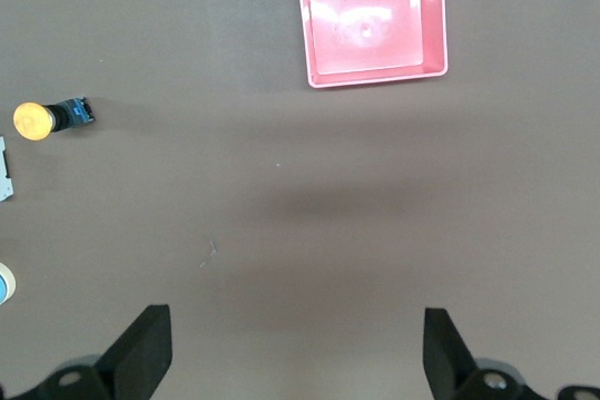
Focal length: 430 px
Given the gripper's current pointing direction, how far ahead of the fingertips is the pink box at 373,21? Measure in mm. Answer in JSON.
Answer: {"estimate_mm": 354}
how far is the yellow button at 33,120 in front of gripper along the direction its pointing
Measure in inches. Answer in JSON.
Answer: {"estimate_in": 11.1}
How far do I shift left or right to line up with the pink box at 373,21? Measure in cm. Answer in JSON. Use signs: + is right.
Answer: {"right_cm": 6.4}
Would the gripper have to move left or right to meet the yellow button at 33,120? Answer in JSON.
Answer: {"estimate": "left"}
